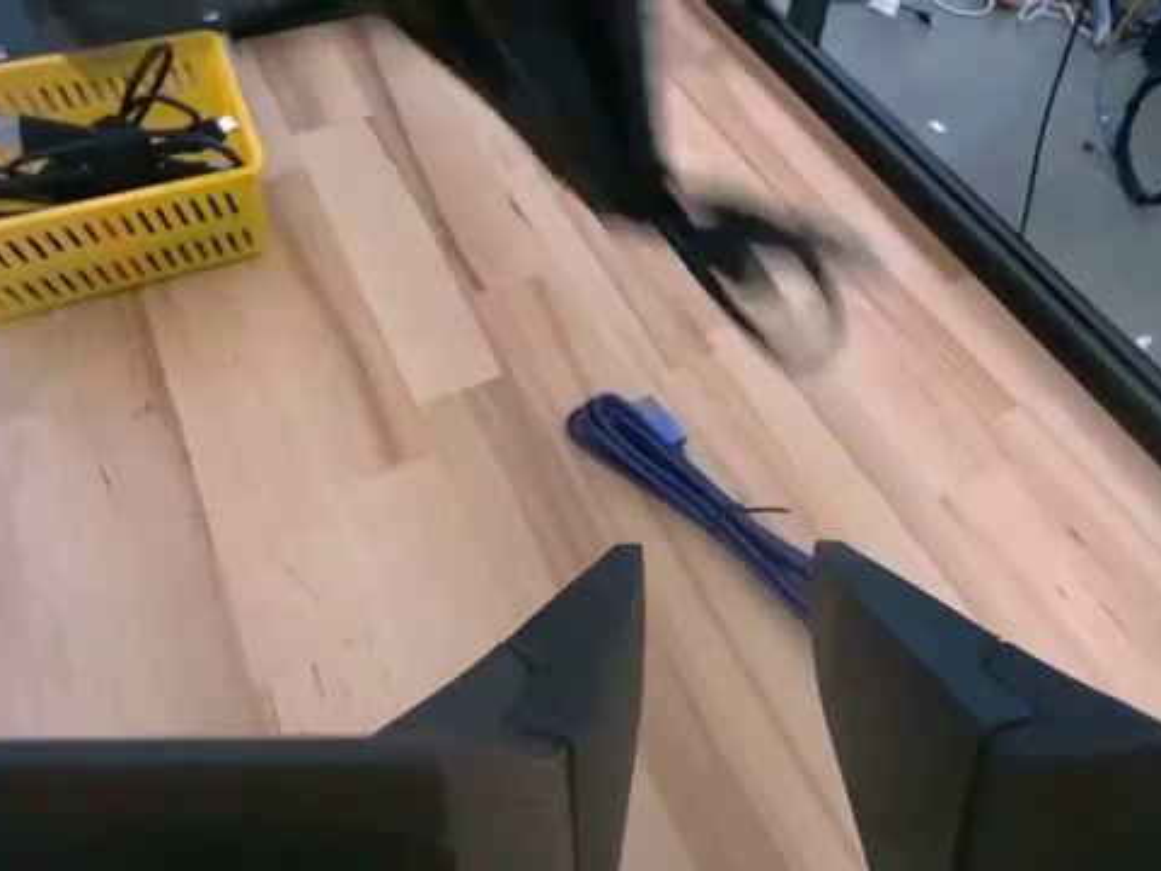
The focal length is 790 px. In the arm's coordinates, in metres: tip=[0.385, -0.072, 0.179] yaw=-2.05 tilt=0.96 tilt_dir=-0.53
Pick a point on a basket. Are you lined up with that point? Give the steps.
Basket: pixel (8, 267)
Spot straight below the gripper: (655, 808)
Offset right in the picture ≈ -0.276 m
Offset up in the picture ≈ 0.198 m
Picture right, in the arm's axes = (cos(yaw), sin(yaw)) = (cos(-2.05), sin(-2.05)) = (-0.461, -0.887)
Picture up, in the arm's axes = (-sin(yaw), cos(yaw)) = (0.887, -0.461)
Move = offset right * picture right + offset up * picture up = -0.276 * (-0.461, -0.887) + 0.198 * (0.887, -0.461) = (0.303, 0.154) m
New position = tip + move = (0.385, -0.072) + (0.303, 0.154) = (0.688, 0.082) m
Distance to move = sqrt(0.303^2 + 0.154^2) = 0.340 m
Lined up (within 0.02 m)? 0.340 >= 0.02, so no
